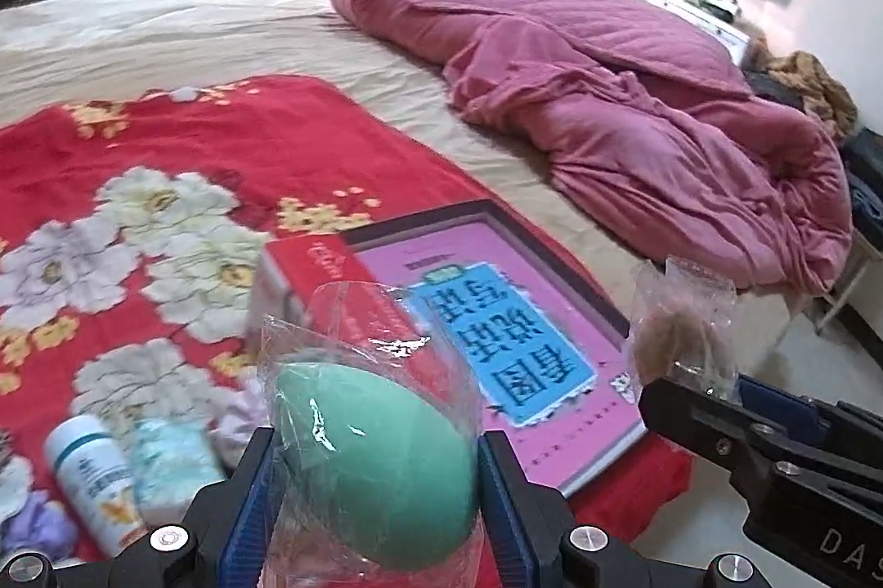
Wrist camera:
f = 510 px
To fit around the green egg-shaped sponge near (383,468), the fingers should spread 3 centimeters.
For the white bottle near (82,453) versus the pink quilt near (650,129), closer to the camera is the white bottle.
